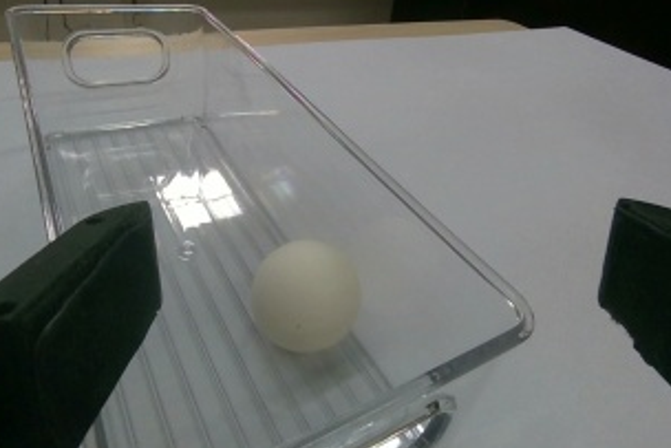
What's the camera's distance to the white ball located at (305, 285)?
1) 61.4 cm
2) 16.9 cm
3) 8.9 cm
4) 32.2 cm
2) 16.9 cm
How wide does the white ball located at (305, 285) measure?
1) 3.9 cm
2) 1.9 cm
1) 3.9 cm
